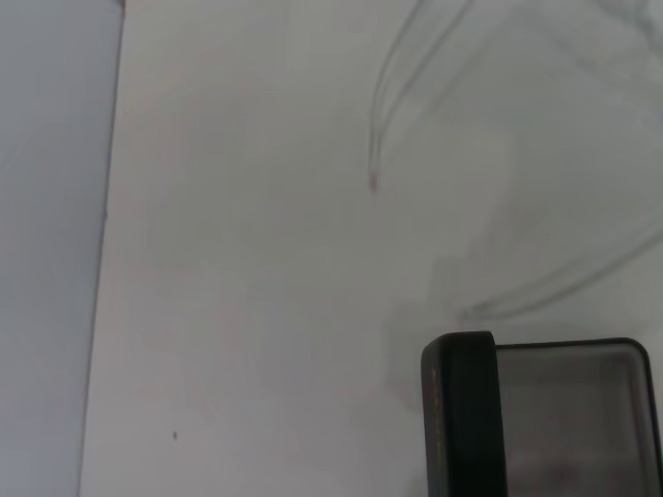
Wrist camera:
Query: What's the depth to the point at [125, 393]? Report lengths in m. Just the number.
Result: 0.37
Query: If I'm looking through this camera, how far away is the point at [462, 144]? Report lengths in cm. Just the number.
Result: 31
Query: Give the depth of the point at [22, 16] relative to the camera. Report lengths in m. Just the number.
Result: 0.34
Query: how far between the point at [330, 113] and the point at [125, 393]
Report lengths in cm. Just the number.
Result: 20
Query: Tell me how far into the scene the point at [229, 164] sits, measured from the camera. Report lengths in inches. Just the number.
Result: 14
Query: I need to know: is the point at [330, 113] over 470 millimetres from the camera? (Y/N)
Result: N
